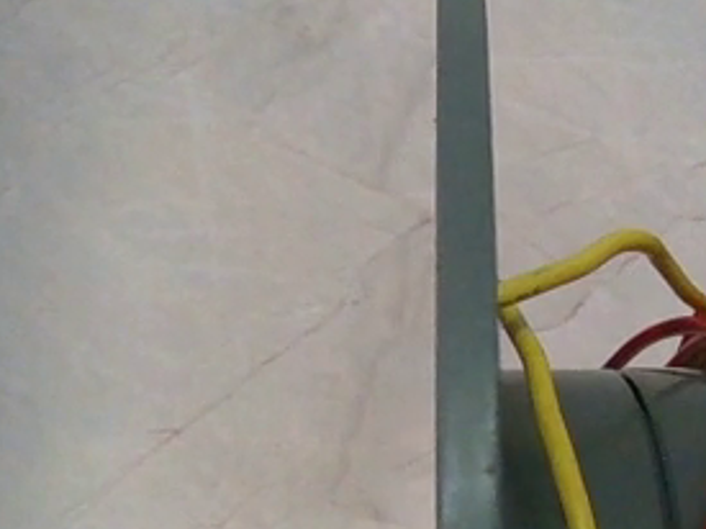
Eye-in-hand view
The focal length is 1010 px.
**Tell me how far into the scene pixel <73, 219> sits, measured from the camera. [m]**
I'd say 0.295 m.

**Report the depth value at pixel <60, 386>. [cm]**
I'd estimate 28.7 cm.

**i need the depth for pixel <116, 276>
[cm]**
The depth is 29.4 cm.

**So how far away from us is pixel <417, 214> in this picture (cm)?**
Close to 30.9 cm.

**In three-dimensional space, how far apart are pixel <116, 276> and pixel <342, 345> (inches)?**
Around 2.6 in.

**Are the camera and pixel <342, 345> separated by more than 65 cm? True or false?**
False.

